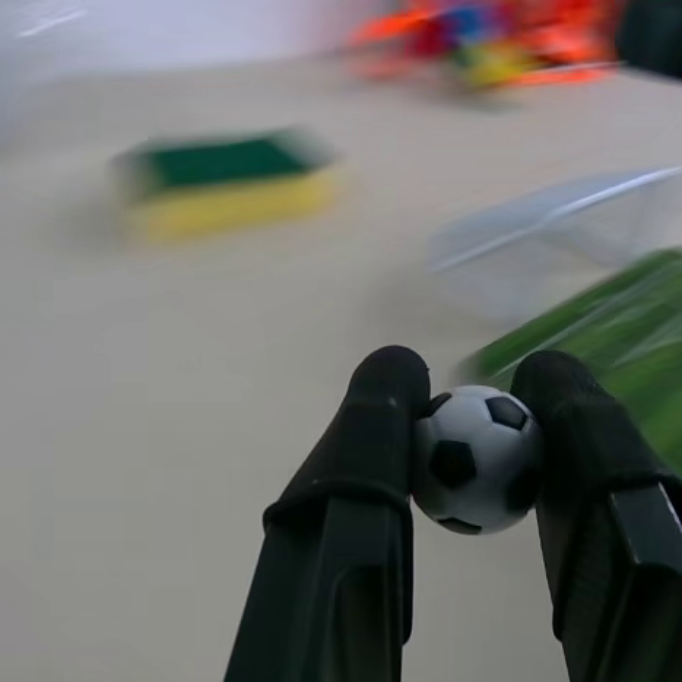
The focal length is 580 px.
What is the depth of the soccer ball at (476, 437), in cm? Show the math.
Actual size: about 2.1 cm
Edge pixels: (476, 386), (476, 533)
Size in pixels = 533 - 386 = 147 px
Distance from the camera = focal length * actual size / size in pixels = 580 * 2.1 / 147 = 8.3 cm
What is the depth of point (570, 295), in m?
0.306
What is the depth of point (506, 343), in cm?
26.3
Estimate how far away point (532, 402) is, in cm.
8.6
